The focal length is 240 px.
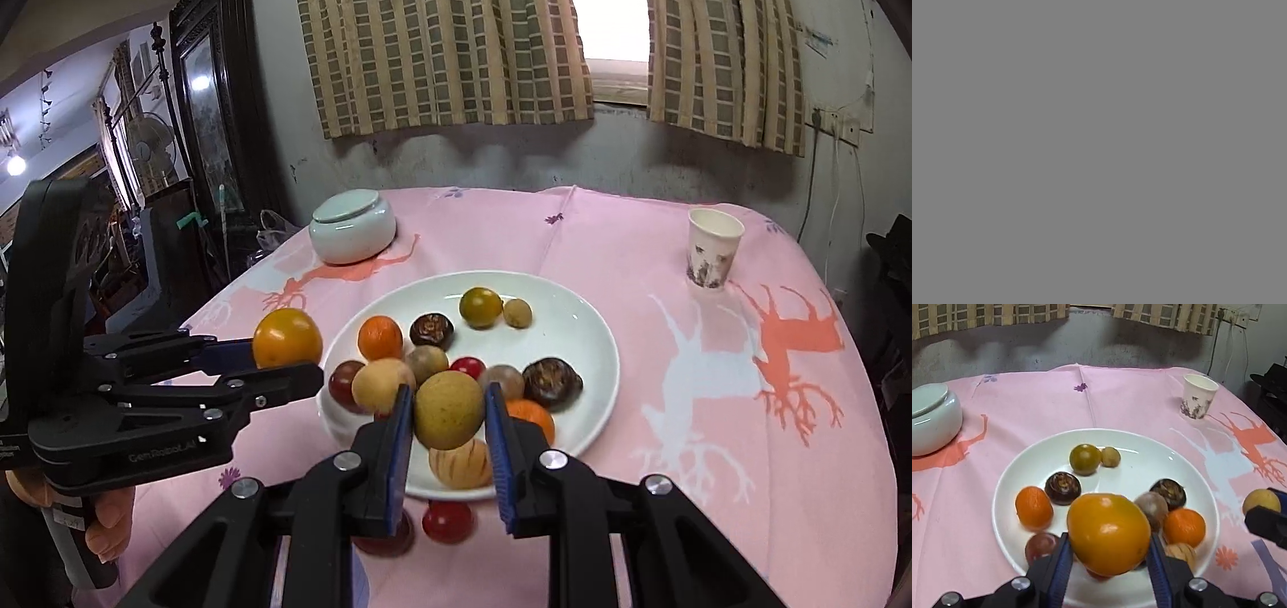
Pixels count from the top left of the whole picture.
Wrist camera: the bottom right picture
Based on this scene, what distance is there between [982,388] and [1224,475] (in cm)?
51.2

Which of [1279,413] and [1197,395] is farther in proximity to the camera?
[1279,413]

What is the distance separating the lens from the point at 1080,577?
0.208m

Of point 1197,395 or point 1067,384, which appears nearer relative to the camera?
point 1197,395

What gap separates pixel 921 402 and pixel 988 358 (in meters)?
0.701

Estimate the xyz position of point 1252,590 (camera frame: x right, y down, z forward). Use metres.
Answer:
(0.176, 0.152, 0.206)

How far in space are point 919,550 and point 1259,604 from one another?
0.992 feet

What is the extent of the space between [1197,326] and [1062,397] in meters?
0.752

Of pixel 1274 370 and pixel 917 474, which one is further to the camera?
pixel 1274 370

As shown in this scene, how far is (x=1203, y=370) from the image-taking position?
1.127m

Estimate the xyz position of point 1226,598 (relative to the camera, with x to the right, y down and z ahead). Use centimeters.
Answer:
(4.2, 4.7, 6.2)

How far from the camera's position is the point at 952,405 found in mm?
338

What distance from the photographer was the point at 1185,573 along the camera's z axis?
81 mm

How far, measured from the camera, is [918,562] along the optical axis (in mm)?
192

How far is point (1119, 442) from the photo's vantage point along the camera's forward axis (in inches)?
13.94

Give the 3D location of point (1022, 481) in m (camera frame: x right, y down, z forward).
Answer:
(-0.094, 0.030, 0.283)

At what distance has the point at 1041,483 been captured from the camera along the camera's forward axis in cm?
29.6

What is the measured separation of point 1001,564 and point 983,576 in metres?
0.024

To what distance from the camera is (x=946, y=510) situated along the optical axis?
250 millimetres

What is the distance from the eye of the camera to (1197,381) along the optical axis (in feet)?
1.462

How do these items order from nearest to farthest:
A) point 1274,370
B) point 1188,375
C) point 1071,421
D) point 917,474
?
point 917,474 < point 1071,421 < point 1188,375 < point 1274,370

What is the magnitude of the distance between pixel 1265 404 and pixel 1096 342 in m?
0.944

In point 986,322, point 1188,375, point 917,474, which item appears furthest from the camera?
point 986,322
